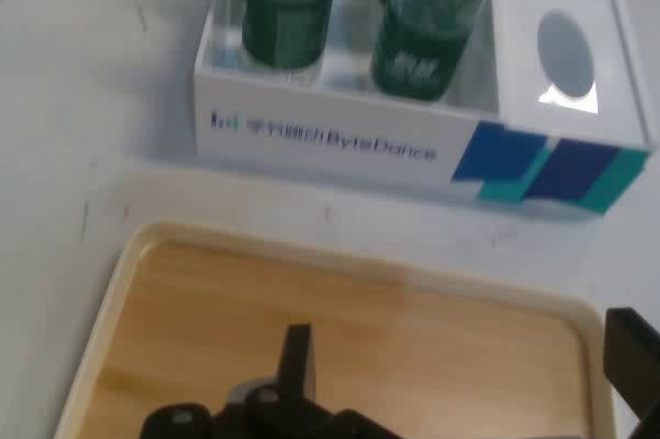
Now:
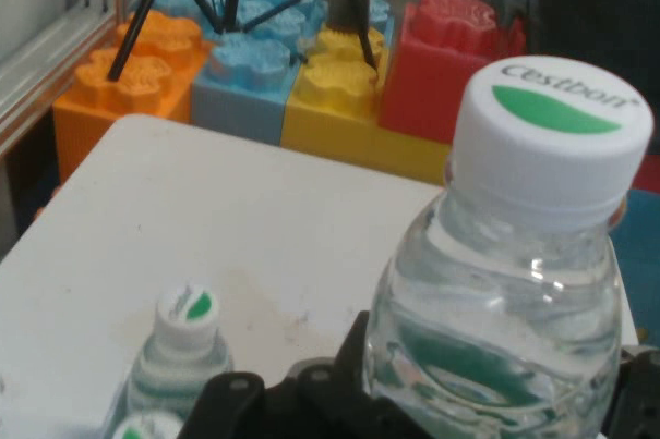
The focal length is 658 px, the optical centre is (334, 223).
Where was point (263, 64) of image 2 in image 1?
out of view
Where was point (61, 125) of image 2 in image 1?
out of view
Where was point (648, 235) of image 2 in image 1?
out of view
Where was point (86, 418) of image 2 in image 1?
out of view
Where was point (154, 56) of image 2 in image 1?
out of view
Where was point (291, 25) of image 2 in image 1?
out of view
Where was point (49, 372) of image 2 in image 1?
out of view
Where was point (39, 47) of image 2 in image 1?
out of view
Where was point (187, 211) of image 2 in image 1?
out of view
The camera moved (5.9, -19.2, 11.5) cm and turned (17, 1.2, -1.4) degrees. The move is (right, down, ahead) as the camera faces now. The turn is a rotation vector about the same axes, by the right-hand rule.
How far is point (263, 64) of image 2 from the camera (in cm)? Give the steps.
In image 1: out of view, so can't triangulate
Depth by eye ≈ 107.9 cm
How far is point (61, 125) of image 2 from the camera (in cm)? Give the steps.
In image 1: out of view, so can't triangulate
Depth by eye ≈ 95.1 cm
